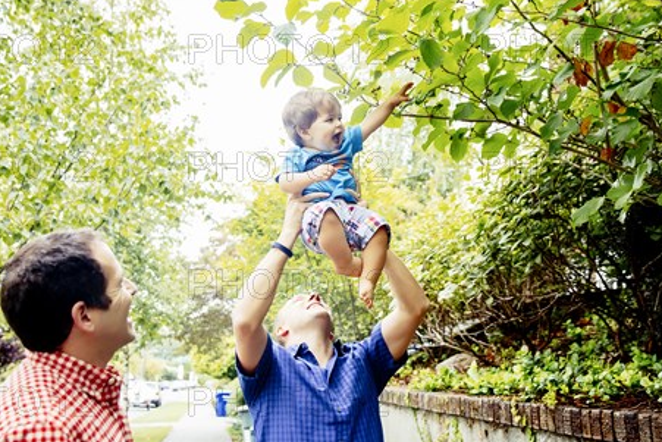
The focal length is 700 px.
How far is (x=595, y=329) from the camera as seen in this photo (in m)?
5.88

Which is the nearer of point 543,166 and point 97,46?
point 543,166

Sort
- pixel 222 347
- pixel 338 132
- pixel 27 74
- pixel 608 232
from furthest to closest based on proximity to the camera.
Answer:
pixel 222 347, pixel 27 74, pixel 608 232, pixel 338 132

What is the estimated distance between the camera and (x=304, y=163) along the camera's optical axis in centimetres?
241

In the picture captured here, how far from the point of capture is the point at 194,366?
98.2 ft

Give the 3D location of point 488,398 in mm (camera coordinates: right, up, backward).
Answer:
(1079, -1220, -4817)

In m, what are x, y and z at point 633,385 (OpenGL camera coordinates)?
(1.59, -0.86, -3.68)

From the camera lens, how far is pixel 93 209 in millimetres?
9510

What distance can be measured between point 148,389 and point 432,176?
33144 mm

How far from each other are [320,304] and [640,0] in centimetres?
244

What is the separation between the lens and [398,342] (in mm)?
2848

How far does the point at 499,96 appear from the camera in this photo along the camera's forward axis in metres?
2.53

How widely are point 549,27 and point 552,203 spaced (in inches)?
52.8

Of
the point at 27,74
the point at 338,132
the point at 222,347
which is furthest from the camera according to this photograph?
the point at 222,347

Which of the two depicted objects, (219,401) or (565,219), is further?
(219,401)

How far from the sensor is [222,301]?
1868 centimetres

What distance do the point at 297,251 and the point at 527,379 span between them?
5.33 m

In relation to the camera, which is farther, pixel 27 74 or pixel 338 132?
pixel 27 74

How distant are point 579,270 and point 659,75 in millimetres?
3151

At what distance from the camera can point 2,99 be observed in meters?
8.69

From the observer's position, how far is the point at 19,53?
912 centimetres

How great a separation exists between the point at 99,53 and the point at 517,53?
8.84 m

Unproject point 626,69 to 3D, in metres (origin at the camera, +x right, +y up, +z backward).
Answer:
(1.24, 0.64, -2.93)
